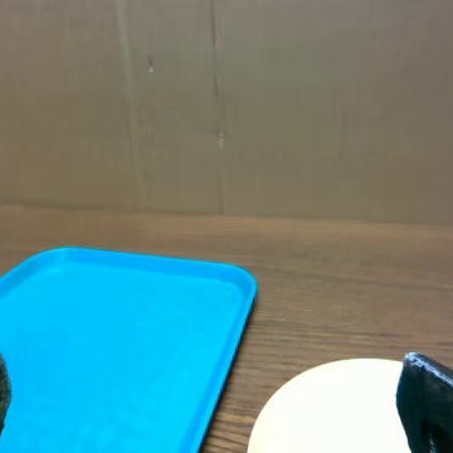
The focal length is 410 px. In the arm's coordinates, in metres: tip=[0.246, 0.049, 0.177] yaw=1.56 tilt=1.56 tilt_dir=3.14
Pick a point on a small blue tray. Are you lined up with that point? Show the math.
Small blue tray: at (113, 326)
Spot straight below the gripper: below the picture
Error right in the picture ≈ -0.102 m
Error up in the picture ≈ 0.252 m
Picture right, in the arm's axes = (cos(yaw), sin(yaw)) = (cos(1.56), sin(1.56)) = (0.011, 1.000)
Picture up, in the arm's axes = (-sin(yaw), cos(yaw)) = (-1.000, 0.011)
Move = error right * picture right + error up * picture up = -0.102 * (0.011, 1.000) + 0.252 * (-1.000, 0.011) = (-0.253, -0.099) m
New position = tip + move = (0.246, 0.049) + (-0.253, -0.099) = (-0.007, -0.050) m
Length of the move = sqrt((-0.253)^2 + (-0.099)^2) = 0.272 m
Lined up (within 0.02 m)? 0.272 >= 0.02, so no
